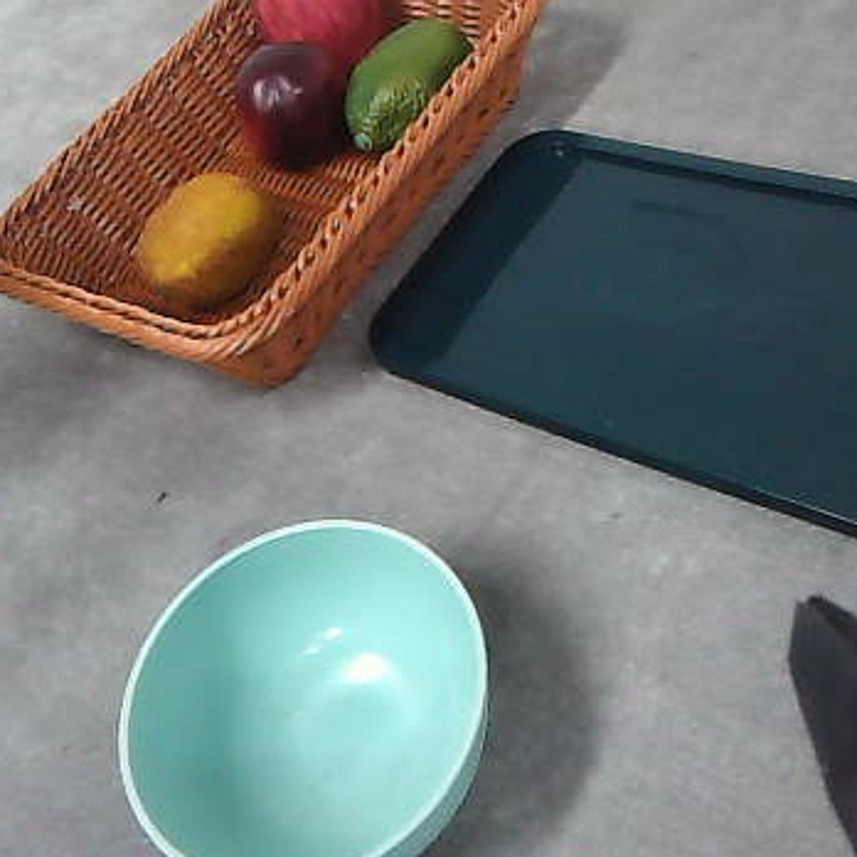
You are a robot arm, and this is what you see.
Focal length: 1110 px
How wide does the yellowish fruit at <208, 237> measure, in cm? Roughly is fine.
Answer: roughly 7 cm
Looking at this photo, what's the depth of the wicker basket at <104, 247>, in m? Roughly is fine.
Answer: Roughly 0.58 m from the viewpoint.
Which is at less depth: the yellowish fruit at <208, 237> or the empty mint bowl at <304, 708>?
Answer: Looks like the empty mint bowl.
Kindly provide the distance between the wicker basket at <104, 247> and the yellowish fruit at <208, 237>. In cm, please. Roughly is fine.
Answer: They're about 10 cm apart.
